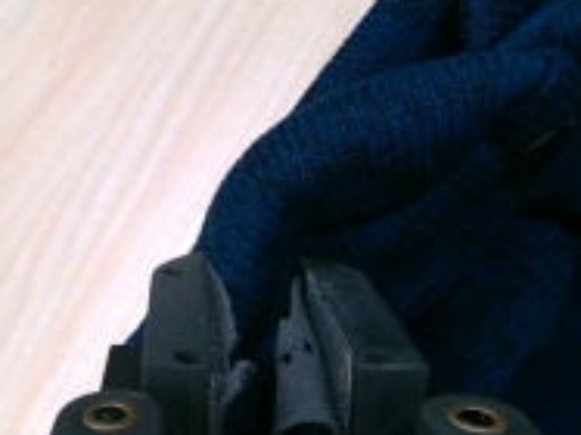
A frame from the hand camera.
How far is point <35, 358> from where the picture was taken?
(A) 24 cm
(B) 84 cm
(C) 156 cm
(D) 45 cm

(A) 24 cm

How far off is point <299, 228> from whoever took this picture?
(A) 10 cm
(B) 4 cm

(A) 10 cm

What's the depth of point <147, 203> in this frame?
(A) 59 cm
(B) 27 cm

(B) 27 cm

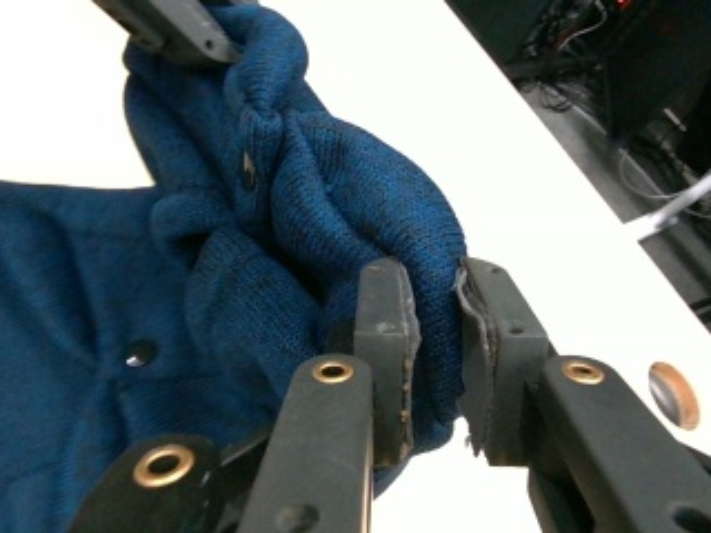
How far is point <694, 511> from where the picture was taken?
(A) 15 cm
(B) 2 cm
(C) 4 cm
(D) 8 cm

(C) 4 cm

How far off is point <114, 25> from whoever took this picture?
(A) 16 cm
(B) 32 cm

(B) 32 cm

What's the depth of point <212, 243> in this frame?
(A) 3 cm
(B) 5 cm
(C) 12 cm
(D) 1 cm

(C) 12 cm

